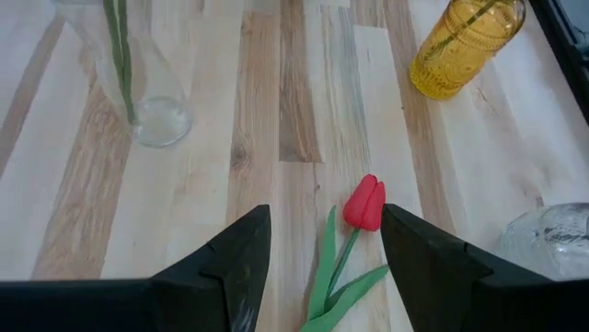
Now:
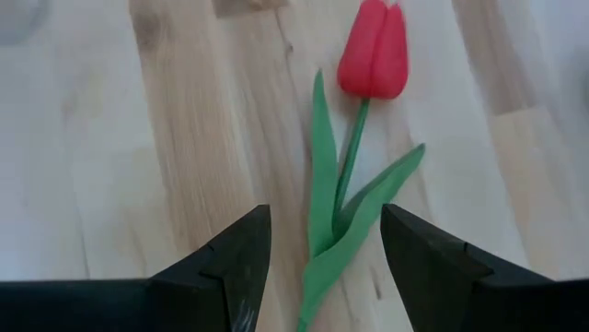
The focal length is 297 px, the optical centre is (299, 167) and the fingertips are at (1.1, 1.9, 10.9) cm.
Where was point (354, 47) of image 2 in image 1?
[355, 199]
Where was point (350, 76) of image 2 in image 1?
[350, 214]
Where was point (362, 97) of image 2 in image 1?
[355, 227]
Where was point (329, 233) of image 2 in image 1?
[321, 307]
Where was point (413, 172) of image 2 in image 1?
[380, 280]
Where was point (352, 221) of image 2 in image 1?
[336, 303]
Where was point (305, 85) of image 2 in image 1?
[323, 211]
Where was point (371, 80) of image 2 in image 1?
[362, 219]
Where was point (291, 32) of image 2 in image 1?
[320, 179]
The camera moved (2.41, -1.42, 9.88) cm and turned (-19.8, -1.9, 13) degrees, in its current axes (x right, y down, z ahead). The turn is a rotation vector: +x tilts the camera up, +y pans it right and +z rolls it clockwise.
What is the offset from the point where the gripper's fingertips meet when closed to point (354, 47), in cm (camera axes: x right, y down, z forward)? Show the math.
Match in image 1: (355, 199)
Lens distortion: small
Corrected for the turn = (355, 199) rotated by (19.8, 1.9, -13) degrees = (361, 80)
Shift in y = 80 - 47 = 33 px
Pixels from centre = 80 - 167 = -87 px
Depth = (focal length * move down - pixels from centre * move ahead) / shift = (297 * (-1.42) - (-87) * 9.88) / 33 = (-421.74 - (-859.56)) / 33 = 437.82 / 33 = 13.3 cm
Right of the camera = (x - centre x) * depth / focal length = (354 - 299) * 13.3 / 297 = 2.5 cm
Down from the camera = (y - centre y) * depth / focal length = (47 - 167) * 13.3 / 297 = -5.4 cm
Offset = (right, down, depth) - fingertips = (2.5, -5.4, 13.3) - (1.1, 1.9, 10.9) = (1.4, -7.3, 2.4) cm
If I closed now, would that point be between the fingertips? no
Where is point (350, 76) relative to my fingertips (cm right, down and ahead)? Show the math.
Match in image 1: (350, 214)
Lens distortion: small
Corrected for the turn = (350, 214) rotated by (19.8, 1.9, -13) degrees = (359, 97)
Shift in y = 97 - 76 = 21 px
Pixels from centre = 97 - 167 = -70 px
Depth = (focal length * move down - pixels from centre * move ahead) / shift = (297 * (-1.42) - (-70) * 9.88) / 21 = (-421.74 - (-691.6)) / 21 = 269.86 / 21 = 12.9 cm
Right of the camera = (x - centre x) * depth / focal length = (350 - 299) * 12.9 / 297 = 2.2 cm
Down from the camera = (y - centre y) * depth / focal length = (76 - 167) * 12.9 / 297 = -4.0 cm
Offset = (right, down, depth) - fingertips = (2.2, -4.0, 12.9) - (1.1, 1.9, 10.9) = (1.1, -5.9, 2.0) cm
If I closed now, would that point be between the fingertips? no
